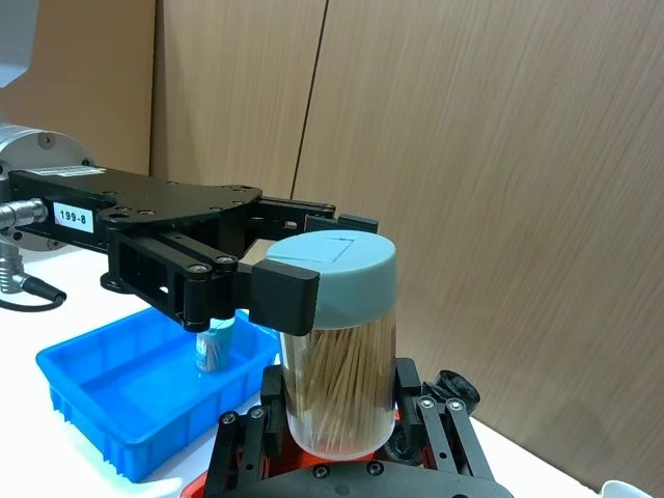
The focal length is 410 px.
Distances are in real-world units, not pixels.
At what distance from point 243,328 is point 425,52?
45.1 centimetres

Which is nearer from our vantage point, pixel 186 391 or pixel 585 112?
pixel 585 112

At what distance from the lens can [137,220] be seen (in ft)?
0.437

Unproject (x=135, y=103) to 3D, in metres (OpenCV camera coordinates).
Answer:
(-0.396, -0.298, 0.826)

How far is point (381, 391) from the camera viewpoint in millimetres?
138

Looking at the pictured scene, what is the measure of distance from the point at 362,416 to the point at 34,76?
813 millimetres

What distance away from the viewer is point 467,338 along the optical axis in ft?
1.913

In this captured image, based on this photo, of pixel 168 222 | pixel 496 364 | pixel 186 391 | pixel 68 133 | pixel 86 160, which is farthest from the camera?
pixel 68 133

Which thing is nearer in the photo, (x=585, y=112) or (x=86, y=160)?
(x=86, y=160)

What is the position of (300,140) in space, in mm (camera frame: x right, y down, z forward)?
(-49, -180, 674)

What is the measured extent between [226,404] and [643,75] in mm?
582

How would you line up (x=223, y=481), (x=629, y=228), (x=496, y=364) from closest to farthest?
1. (x=223, y=481)
2. (x=629, y=228)
3. (x=496, y=364)

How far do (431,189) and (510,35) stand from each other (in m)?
0.204

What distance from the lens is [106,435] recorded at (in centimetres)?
38.0

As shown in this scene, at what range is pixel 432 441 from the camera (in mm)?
122

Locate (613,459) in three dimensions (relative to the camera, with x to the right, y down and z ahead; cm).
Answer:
(35.5, 26.3, 50.7)

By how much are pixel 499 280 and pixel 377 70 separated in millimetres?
337

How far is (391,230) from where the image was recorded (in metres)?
0.616

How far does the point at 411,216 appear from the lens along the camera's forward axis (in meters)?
0.593

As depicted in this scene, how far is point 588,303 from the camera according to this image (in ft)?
1.590

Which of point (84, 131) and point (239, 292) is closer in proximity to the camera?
point (239, 292)

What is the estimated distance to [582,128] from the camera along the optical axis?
1.484 ft

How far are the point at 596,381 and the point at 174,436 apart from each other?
497mm
